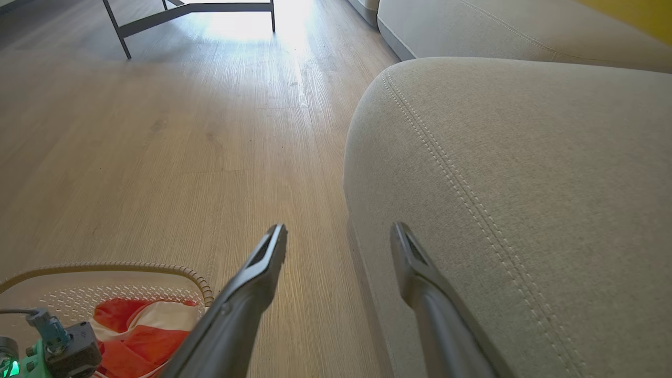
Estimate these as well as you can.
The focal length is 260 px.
Please report the distance between the lens and point (67, 116). Report lengths in cm. Digits only.
Answer: 79.2
Range to point (446, 253) (cm)? Digits only.
Answer: 20.3
Between point (70, 65) and point (595, 92), which is further from where the shot was taken?
Answer: point (70, 65)
What's the camera depth reading for point (138, 158) (cm)? Digits only.
Answer: 68.5
I need to know which is nearer the camera, point (66, 48) or point (501, 249).
Answer: point (501, 249)
Between point (446, 253) and point (138, 158), what's the distance (cm)? Digits only.
Answer: 78.7
